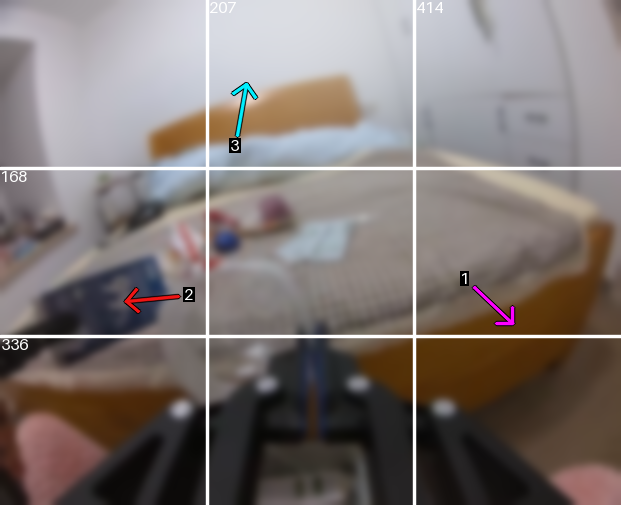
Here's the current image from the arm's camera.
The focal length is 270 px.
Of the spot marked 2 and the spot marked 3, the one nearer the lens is the spot marked 2.
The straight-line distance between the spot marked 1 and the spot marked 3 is two hundred thirty-one centimetres.
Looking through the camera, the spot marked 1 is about thirty-two centimetres away.
